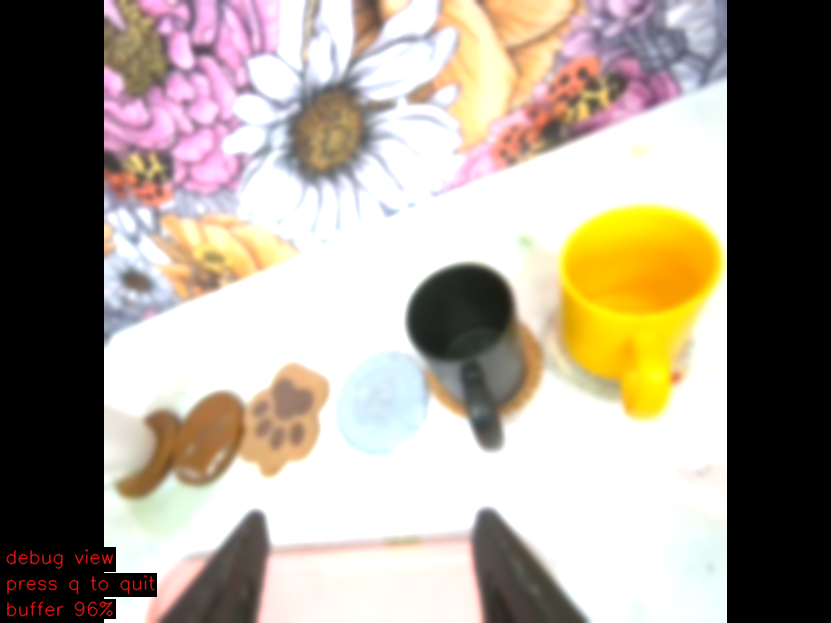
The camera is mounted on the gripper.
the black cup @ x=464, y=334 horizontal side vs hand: right
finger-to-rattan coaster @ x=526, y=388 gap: 9.9 inches
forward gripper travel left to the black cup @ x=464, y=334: 9.4 inches
